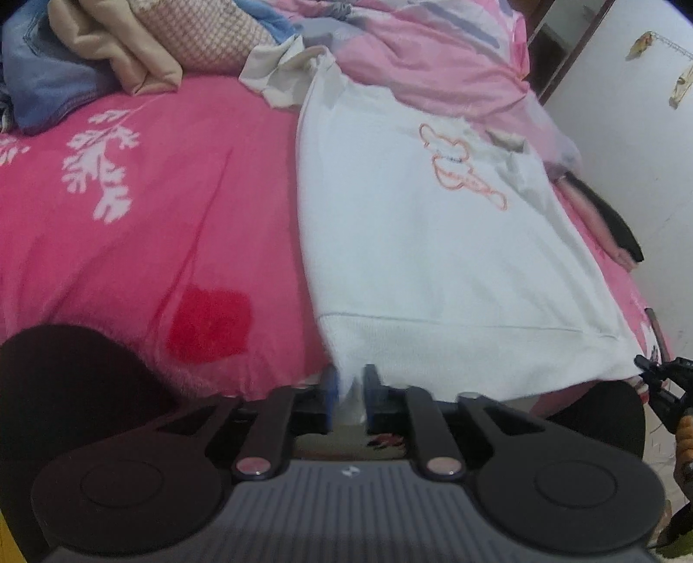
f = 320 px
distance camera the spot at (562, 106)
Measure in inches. 61.0 inches or so.
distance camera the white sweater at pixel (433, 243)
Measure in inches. 11.0 inches or so.
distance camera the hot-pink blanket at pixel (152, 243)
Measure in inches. 6.7 inches or so.
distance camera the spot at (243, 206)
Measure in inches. 8.5 inches or so.
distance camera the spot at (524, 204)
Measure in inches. 18.0 inches or so.
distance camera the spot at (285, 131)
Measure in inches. 12.1 inches or so.
